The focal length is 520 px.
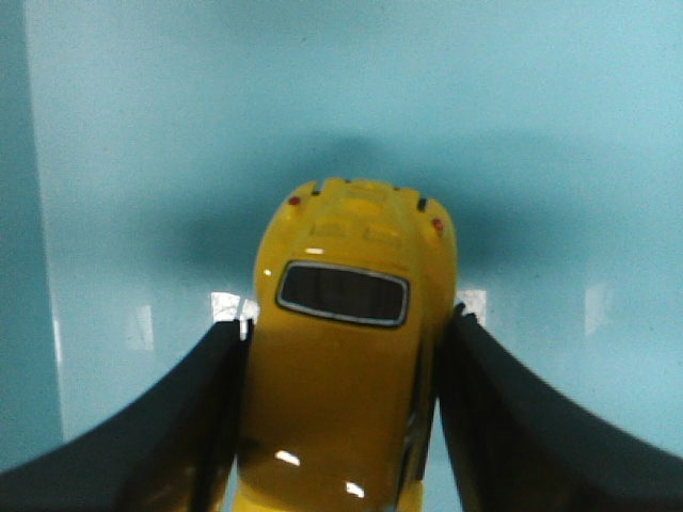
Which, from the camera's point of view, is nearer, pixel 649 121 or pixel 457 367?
pixel 457 367

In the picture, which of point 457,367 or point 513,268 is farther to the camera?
point 513,268

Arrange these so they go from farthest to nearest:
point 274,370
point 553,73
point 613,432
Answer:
point 553,73, point 274,370, point 613,432

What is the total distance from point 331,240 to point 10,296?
0.342 ft

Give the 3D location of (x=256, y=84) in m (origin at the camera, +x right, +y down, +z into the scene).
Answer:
(-0.028, -0.048, 0.170)

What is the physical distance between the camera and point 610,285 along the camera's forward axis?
0.177 m

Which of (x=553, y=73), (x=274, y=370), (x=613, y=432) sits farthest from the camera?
(x=553, y=73)

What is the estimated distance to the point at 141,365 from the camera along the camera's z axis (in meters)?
0.178

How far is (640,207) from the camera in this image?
6.87 inches

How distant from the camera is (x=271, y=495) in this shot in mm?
102

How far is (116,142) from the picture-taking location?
0.562 ft

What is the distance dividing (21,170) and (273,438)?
11.7cm

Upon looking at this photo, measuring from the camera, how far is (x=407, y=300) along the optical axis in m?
0.105

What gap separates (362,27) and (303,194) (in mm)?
72

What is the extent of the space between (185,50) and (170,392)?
4.74 inches

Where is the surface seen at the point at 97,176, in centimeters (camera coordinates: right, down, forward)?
(-8.0, -1.8, 17.2)

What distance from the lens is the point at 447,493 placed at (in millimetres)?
184

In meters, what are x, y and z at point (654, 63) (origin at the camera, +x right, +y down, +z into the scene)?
(0.101, -0.054, 0.170)

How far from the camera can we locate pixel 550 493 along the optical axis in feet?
0.223

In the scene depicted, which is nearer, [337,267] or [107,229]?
[337,267]

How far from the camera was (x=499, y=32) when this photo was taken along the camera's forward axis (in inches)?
6.66

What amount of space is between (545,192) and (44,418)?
17.7cm

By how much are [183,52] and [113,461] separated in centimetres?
13.6
